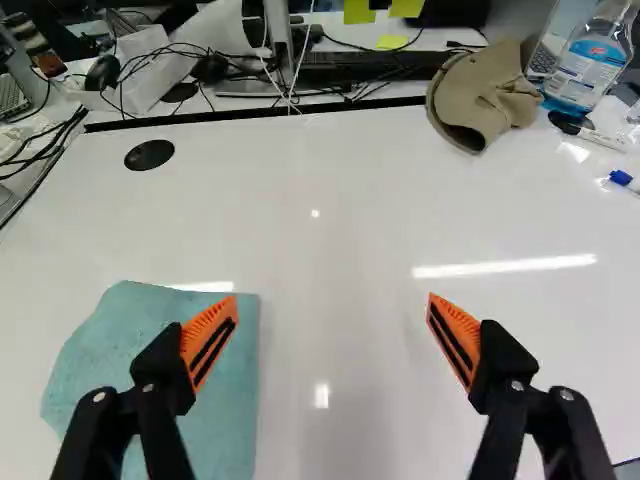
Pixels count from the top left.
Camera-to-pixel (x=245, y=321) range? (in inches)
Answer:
10.4 inches.
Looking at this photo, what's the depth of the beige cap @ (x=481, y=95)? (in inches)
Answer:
17.9 inches.
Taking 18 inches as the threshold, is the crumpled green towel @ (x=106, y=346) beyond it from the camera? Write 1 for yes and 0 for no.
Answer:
0
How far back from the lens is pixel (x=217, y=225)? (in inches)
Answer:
13.8 inches.
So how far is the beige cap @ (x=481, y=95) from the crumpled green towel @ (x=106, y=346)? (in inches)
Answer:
26.7 inches.
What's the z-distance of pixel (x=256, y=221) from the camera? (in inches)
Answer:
13.9 inches.
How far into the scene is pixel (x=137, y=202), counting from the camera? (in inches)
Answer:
14.9 inches.
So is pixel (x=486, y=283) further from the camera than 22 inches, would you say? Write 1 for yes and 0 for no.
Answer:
0
